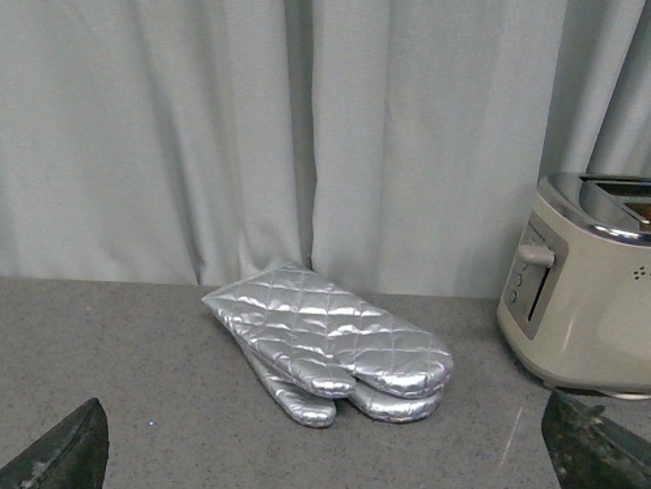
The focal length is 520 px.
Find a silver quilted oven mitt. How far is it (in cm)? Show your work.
Position in the image: (310, 336)
Edge pixels: (208, 295), (430, 411)
Span in the image = sqrt((430 - 208)**2 + (411 - 295)**2) = 250 px
Actual span ~ 27.9 cm
Depth = focal length * actual span / span in the image = 520 * 27.9 / 250 = 58.0 cm
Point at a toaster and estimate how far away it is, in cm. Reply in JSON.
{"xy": [594, 300], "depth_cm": 47.5}
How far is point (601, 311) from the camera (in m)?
0.477
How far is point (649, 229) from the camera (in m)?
0.439
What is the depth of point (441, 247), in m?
0.670
